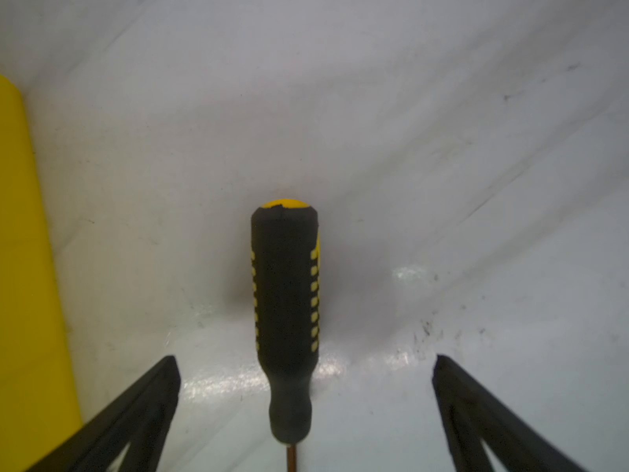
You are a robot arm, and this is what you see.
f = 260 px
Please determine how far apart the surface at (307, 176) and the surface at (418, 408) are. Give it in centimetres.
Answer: The distance is about 11.3 centimetres.
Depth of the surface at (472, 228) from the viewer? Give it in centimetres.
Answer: I'd say 11.6 centimetres.
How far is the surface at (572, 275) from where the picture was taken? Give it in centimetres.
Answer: Estimated at 11.9 centimetres.
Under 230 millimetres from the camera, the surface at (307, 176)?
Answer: yes
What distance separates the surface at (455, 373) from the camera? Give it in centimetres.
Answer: 8.7 centimetres or so.
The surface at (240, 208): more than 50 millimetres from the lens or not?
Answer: yes
